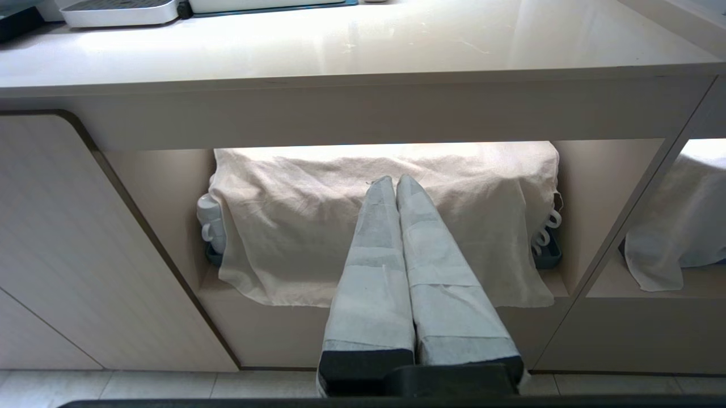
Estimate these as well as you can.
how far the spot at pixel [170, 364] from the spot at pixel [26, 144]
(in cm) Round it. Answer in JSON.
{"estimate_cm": 76}
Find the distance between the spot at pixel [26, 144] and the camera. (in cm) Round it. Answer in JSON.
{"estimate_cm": 52}
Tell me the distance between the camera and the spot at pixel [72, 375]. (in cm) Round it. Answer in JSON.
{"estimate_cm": 111}
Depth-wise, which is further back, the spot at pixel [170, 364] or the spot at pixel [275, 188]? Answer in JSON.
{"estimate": "spot at pixel [170, 364]"}
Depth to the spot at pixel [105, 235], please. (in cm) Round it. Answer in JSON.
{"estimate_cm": 65}
